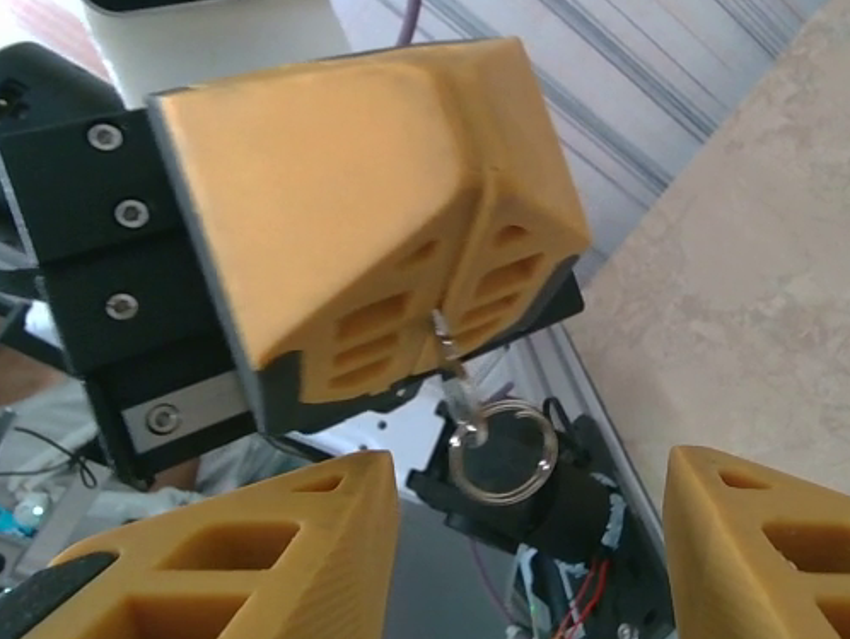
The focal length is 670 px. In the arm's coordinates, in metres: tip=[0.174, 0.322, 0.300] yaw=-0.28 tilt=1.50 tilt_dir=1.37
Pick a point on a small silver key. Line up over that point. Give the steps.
Small silver key: pixel (449, 352)
Going straight down, the gripper lands at: (531, 479)
Gap right in the picture ≈ -0.003 m
Gap up in the picture ≈ 0.018 m
Picture right, in the arm's axes = (cos(yaw), sin(yaw)) = (cos(-0.28), sin(-0.28)) = (0.961, -0.276)
Picture up, in the arm's axes = (-sin(yaw), cos(yaw)) = (0.276, 0.961)
Move = gap right × picture right + gap up × picture up = -0.003 × (0.961, -0.276) + 0.018 × (0.276, 0.961) = (0.002, 0.018) m
Target = tip + move = (0.174, 0.322) + (0.002, 0.018) = (0.176, 0.340) m
Distance to move = √(0.002² + 0.018²) = 0.018 m
Lined up already (within 0.02 m)? 0.018 < 0.02, so yes
